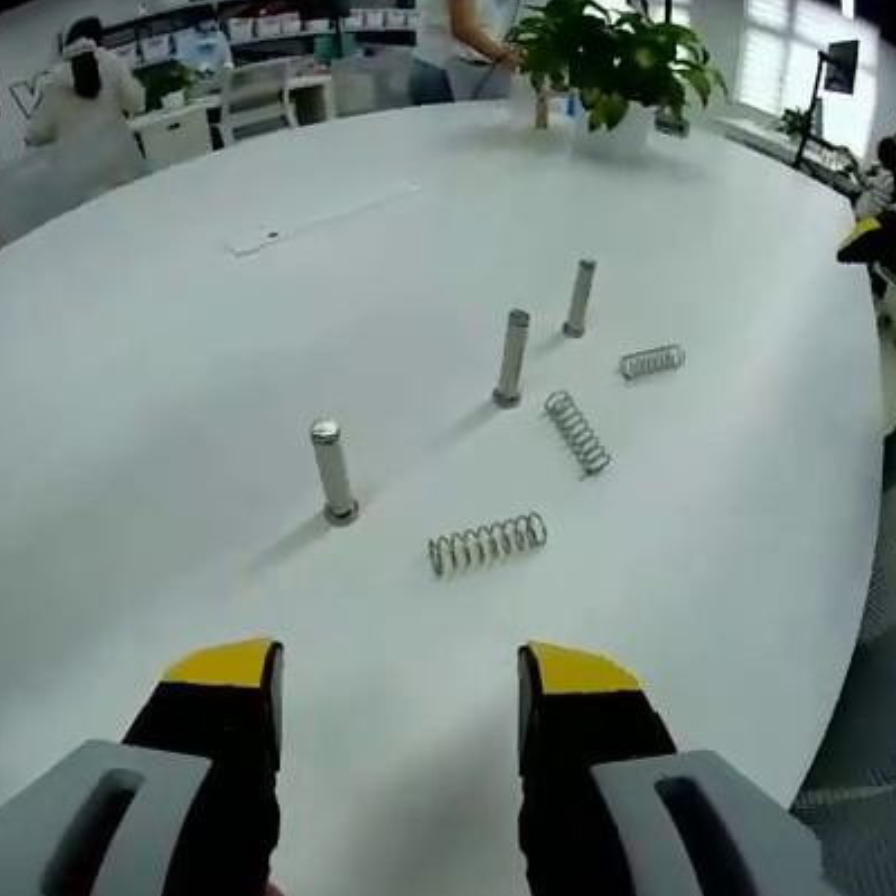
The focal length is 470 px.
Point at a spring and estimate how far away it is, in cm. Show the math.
Pixel: (487, 540)
Edges: (431, 560), (546, 529)
Apparent span = sqrt((546 - 431)^2 + (560 - 529)^2) = 119 px
True span ≈ 5.5 cm
Distance = focal length * true span / apparent span = 470 * 5.5 / 119 = 21.7 cm
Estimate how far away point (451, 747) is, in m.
0.148
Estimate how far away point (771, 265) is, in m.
0.432
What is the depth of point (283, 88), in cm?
234.1
